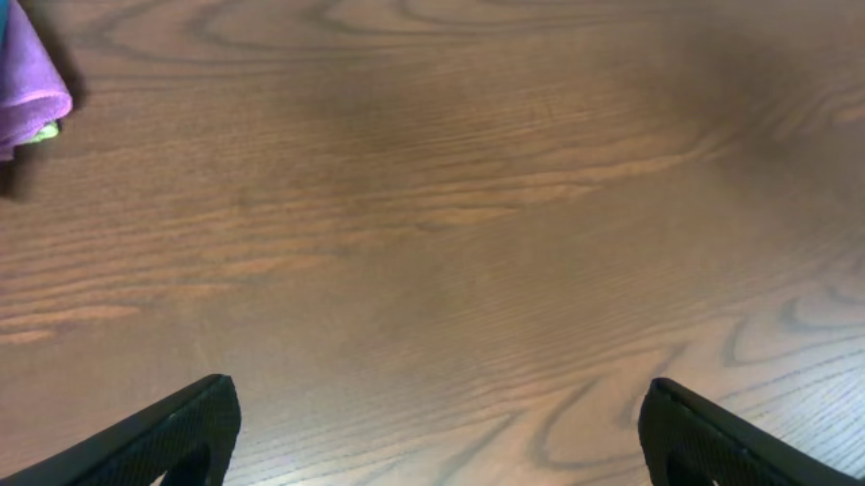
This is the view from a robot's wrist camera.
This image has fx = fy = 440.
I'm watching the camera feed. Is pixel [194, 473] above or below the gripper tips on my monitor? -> In the frame, pixel [194, 473] is below the gripper tips.
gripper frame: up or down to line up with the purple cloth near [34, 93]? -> It's up.
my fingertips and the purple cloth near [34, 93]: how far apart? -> About 418 millimeters from the purple cloth near [34, 93].
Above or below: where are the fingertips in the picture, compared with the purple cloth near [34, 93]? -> In the picture, the fingertips are below the purple cloth near [34, 93].
